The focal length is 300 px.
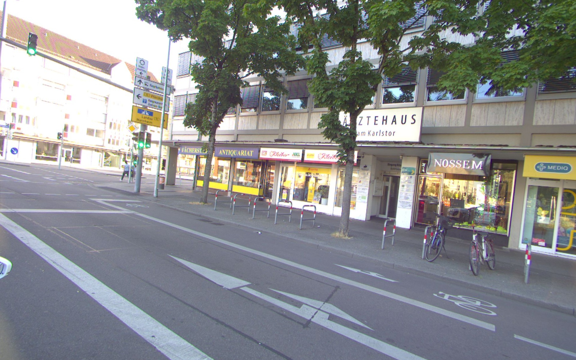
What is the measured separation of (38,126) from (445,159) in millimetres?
58244

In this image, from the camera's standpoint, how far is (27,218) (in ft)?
22.2

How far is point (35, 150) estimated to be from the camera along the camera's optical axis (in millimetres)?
46500

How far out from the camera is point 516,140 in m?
10.4

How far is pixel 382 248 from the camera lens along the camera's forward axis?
26.8ft

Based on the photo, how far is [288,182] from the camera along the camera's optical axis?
17.2 metres

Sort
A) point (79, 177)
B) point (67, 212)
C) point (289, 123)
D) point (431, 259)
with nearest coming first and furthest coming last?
1. point (431, 259)
2. point (67, 212)
3. point (289, 123)
4. point (79, 177)

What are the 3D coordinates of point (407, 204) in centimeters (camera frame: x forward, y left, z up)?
(1237, -494, -66)

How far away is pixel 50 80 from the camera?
47.0 metres

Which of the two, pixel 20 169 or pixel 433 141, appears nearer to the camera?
pixel 433 141

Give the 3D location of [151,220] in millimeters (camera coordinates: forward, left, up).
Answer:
(8741, 4082, -912)

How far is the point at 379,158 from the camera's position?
14.2 meters

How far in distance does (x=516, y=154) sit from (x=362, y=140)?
4990 mm

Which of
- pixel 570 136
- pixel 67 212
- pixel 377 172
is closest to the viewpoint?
pixel 67 212

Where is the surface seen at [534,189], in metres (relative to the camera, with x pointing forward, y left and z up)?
(10.33, -8.55, -0.06)

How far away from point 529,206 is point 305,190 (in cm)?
1048

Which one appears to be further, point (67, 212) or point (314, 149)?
point (314, 149)

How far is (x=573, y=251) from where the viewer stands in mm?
9702

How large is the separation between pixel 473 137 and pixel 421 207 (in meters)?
3.52

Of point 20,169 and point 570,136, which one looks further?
point 20,169

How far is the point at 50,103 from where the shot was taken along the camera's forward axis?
4755cm

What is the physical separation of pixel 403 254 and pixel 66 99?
59826 mm

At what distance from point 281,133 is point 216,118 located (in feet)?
13.3
